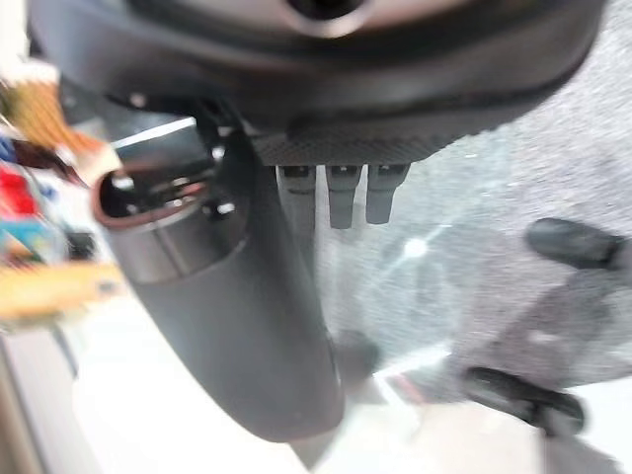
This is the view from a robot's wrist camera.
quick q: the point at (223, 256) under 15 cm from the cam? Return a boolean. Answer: true
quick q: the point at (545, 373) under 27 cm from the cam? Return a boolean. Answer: false
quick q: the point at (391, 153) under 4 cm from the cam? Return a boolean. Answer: false
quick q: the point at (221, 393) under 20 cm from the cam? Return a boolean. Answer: true
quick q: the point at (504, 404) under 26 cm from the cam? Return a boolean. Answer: false
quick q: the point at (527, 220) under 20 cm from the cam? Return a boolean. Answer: false
